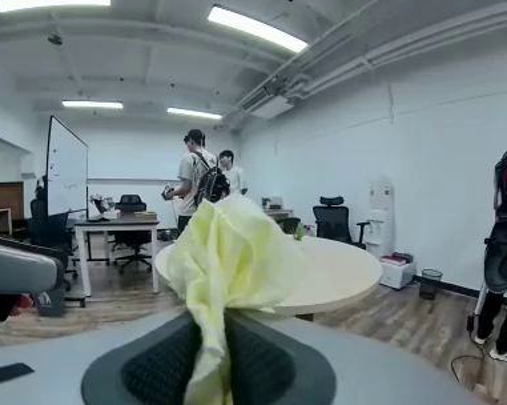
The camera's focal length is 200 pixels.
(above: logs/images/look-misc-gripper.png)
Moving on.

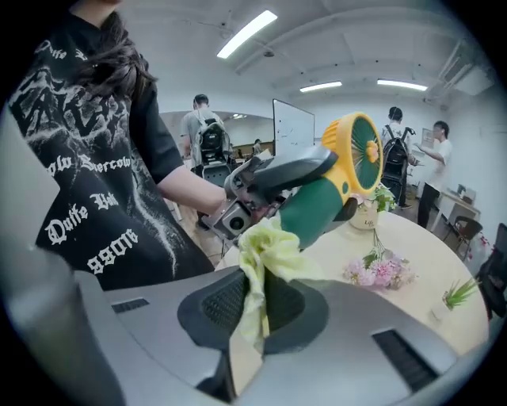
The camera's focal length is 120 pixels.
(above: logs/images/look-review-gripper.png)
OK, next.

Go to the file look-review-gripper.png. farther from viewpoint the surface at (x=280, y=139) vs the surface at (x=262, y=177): surface at (x=280, y=139)
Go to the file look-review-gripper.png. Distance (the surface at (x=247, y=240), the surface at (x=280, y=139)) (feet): 6.6
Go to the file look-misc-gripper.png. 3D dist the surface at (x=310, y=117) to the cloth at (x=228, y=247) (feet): 14.6
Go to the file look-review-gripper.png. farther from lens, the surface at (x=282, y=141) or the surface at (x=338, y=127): surface at (x=282, y=141)
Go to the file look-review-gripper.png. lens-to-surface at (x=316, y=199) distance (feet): 0.3
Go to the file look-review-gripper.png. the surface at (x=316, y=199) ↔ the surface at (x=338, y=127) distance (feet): 0.2
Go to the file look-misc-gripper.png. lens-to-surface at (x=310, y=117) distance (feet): 13.2
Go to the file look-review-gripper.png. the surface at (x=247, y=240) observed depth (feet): 0.4
